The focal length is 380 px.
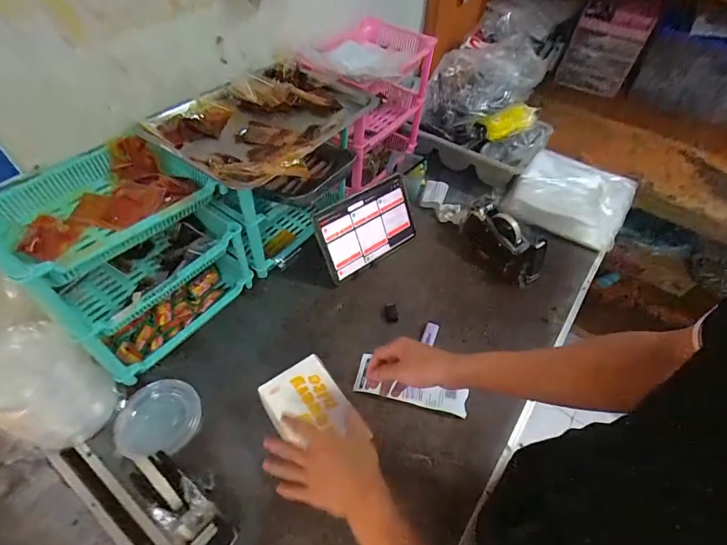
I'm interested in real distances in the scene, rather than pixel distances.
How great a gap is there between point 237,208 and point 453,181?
596 millimetres

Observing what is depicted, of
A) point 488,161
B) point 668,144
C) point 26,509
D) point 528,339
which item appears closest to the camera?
point 26,509

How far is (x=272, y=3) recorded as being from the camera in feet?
2.29

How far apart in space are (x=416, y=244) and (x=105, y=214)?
627 mm

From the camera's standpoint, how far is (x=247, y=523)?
567mm

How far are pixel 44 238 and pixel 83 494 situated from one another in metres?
0.38

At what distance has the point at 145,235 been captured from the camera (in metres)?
0.55

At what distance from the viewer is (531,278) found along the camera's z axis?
84.3 centimetres

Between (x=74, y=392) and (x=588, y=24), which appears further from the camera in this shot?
(x=588, y=24)

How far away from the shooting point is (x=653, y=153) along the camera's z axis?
1.12 meters

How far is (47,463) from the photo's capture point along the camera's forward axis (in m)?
0.59

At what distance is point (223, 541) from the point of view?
54.0cm

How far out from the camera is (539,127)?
103.4 cm

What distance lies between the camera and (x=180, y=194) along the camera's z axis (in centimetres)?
57.8

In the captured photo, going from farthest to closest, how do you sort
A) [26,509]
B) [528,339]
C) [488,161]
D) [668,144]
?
[668,144] > [488,161] > [528,339] > [26,509]

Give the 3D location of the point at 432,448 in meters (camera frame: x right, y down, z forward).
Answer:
(0.115, 0.296, 0.645)

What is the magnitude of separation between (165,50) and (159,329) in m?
0.50

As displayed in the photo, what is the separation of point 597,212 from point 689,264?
0.85m

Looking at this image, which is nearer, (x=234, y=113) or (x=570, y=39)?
(x=234, y=113)

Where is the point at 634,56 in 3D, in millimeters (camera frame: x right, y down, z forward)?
(808, -642, 1144)

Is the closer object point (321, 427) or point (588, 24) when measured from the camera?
point (321, 427)

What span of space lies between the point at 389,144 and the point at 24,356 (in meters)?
0.92

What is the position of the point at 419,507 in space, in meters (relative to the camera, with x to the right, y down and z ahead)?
(0.086, 0.364, 0.596)
